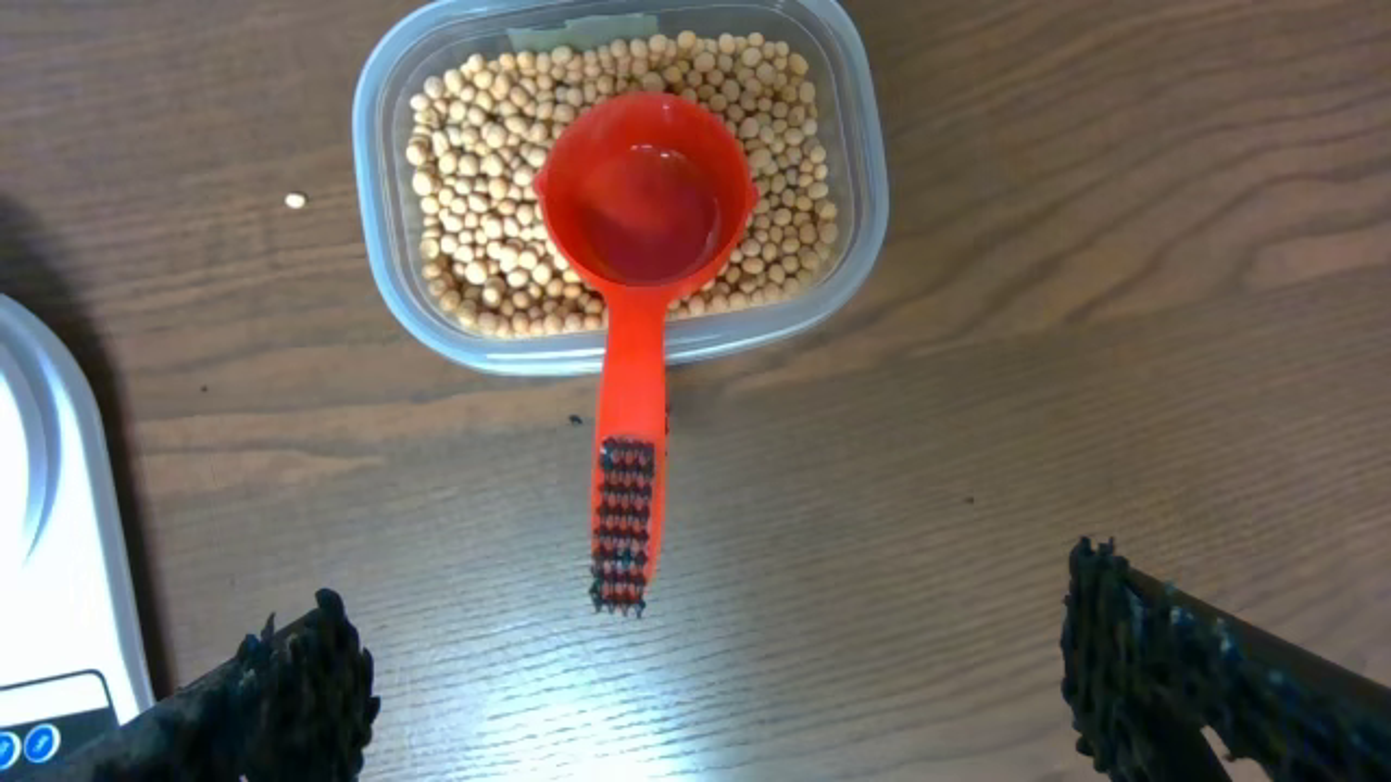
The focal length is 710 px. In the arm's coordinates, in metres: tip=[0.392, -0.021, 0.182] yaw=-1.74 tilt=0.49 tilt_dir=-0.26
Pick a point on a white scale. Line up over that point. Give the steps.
White scale: pixel (74, 674)
Where the gripper would land: (670, 530)
Gap right in the image: about -0.217 m
Gap up in the image: about -0.062 m
Image right, in the arm's axes = (cos(yaw), sin(yaw)) = (cos(-1.74), sin(-1.74)) = (-0.168, -0.986)
Image up, in the arm's axes = (-sin(yaw), cos(yaw)) = (0.986, -0.168)
Move = gap right * image right + gap up * image up = -0.217 * (-0.168, -0.986) + (-0.062) * (0.986, -0.168) = (-0.025, 0.224) m
New position = tip + move = (0.392, -0.021) + (-0.025, 0.224) = (0.367, 0.203) m
Distance to move = sqrt((-0.025)^2 + 0.224^2) = 0.225 m
Lined up before moving (within 0.02 m)? 0.225 >= 0.02, so no
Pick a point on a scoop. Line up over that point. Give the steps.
Scoop: pixel (644, 183)
Where the gripper would land: (670, 530)
Gap right in the image: about -0.009 m
Gap up in the image: about 0.108 m
Image right, in the arm's axes = (cos(yaw), sin(yaw)) = (cos(-1.74), sin(-1.74)) = (-0.168, -0.986)
Image up, in the arm's axes = (-sin(yaw), cos(yaw)) = (0.986, -0.168)
Move = gap right * image right + gap up * image up = -0.009 * (-0.168, -0.986) + 0.108 * (0.986, -0.168) = (0.108, -0.009) m
New position = tip + move = (0.392, -0.021) + (0.108, -0.009) = (0.500, -0.030) m
Distance to move = sqrt(0.108^2 + (-0.009)^2) = 0.108 m
Lined up before moving (within 0.02 m)? 0.108 >= 0.02, so no
